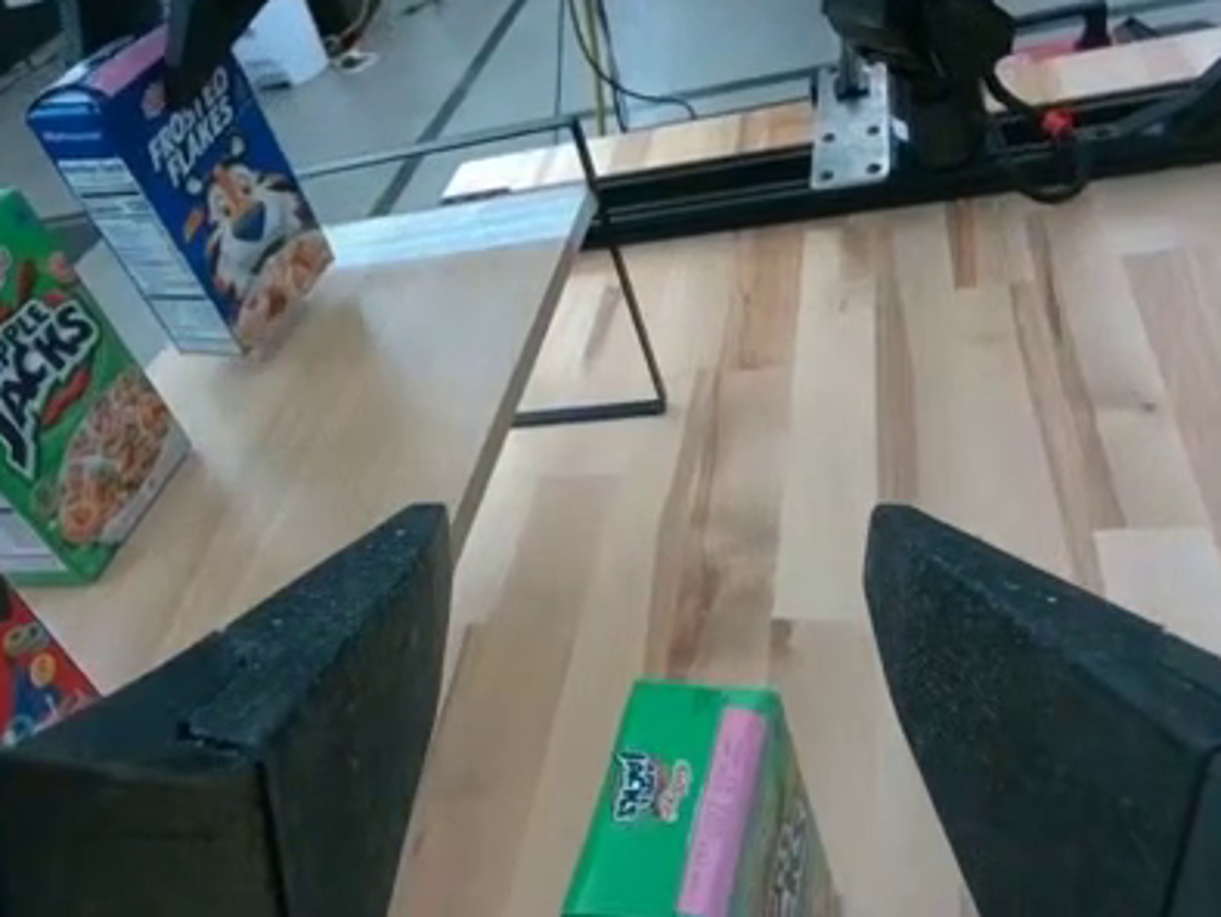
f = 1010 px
Q: Find the real distance, not the image one, between the blue cereal box at 178,175 and the green box at 701,853. Answer in a sentence.
A: They're about 30.9 cm apart.
Q: Width of the blue cereal box at 178,175 please. Answer in a sentence.
A: My estimate is 8.0 cm.
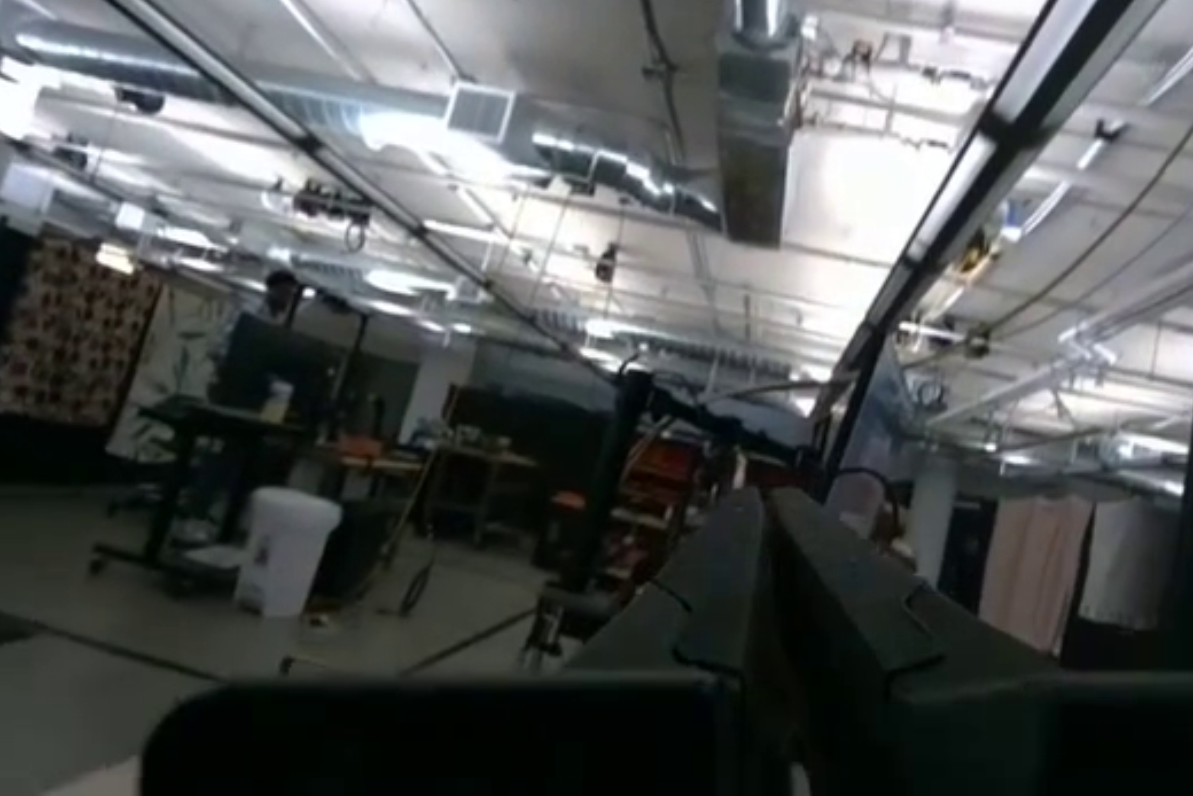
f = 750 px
Q: Width of the white bin please. Answer in a sentence.
A: My estimate is 35.8 cm.
